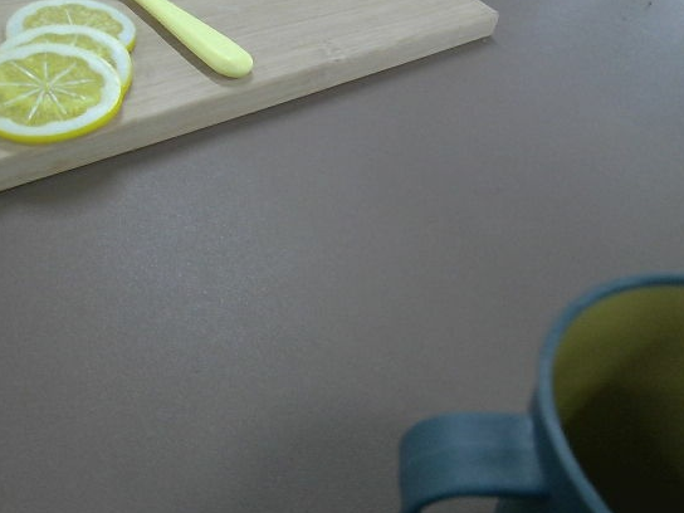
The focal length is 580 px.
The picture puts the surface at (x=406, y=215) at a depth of 273mm.
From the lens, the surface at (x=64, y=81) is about 251mm away.
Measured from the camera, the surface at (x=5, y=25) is 284mm away.
